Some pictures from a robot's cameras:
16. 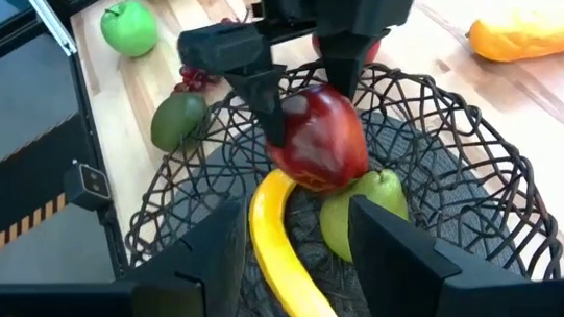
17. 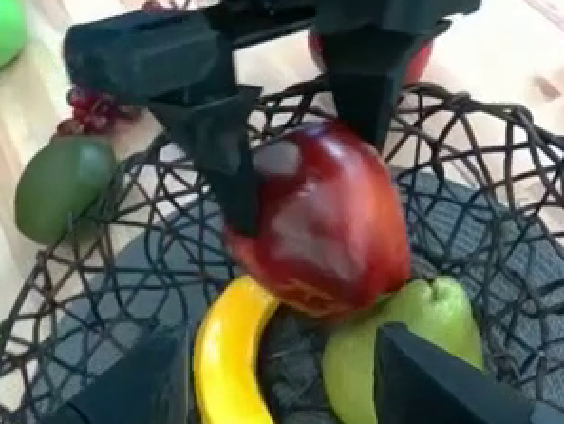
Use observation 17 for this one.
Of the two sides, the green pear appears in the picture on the right.
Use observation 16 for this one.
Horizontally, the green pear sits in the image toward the right.
